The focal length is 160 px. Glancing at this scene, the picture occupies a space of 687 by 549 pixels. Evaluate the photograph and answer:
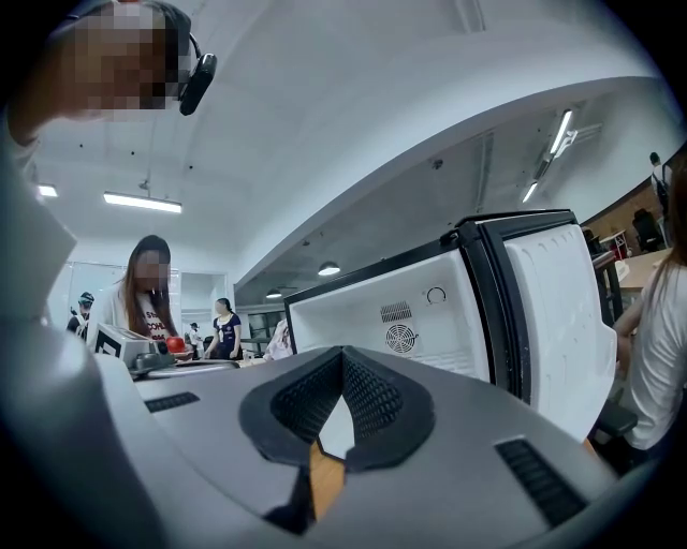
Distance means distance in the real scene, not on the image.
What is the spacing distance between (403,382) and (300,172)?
2.294 meters

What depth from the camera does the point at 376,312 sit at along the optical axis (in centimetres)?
48.8

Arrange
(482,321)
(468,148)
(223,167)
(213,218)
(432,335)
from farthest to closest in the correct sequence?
1. (213,218)
2. (223,167)
3. (468,148)
4. (432,335)
5. (482,321)

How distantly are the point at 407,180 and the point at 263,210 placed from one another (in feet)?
7.922

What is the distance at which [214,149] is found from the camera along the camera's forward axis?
1816 mm

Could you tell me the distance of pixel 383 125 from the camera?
45.50 inches

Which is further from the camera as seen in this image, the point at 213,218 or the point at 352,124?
the point at 213,218

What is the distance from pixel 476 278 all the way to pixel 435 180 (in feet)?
10.346

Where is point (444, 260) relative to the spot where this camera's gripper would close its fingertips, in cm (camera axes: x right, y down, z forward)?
(15.2, -6.6, 10.4)

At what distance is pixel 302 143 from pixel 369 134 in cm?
120.3

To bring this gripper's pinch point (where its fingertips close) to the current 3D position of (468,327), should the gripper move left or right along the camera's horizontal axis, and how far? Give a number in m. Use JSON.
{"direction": "right", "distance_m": 0.181}

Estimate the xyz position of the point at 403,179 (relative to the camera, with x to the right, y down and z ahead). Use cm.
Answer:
(96.4, -145.9, 235.8)

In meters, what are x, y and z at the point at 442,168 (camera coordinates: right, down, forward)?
(1.647, -1.672, 2.201)

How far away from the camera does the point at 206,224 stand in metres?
2.788

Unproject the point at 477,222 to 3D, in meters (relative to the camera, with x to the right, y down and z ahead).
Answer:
(0.163, -0.057, 0.162)

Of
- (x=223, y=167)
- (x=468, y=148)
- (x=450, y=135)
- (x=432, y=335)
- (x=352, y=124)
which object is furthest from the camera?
(x=223, y=167)

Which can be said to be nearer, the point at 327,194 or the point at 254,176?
the point at 327,194

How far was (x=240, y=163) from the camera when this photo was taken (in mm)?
2212

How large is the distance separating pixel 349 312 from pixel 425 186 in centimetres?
298.7

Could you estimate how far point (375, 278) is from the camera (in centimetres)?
27.2

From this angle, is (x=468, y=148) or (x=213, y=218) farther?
(x=213, y=218)

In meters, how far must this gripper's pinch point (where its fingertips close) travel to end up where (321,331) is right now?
0.367

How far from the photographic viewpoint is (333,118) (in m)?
1.577

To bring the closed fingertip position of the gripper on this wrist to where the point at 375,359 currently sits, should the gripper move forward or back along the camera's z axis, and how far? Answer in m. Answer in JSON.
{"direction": "back", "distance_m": 0.020}

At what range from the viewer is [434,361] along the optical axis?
0.373 metres

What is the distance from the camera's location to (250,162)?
7.355 feet

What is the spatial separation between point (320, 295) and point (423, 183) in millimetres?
3030
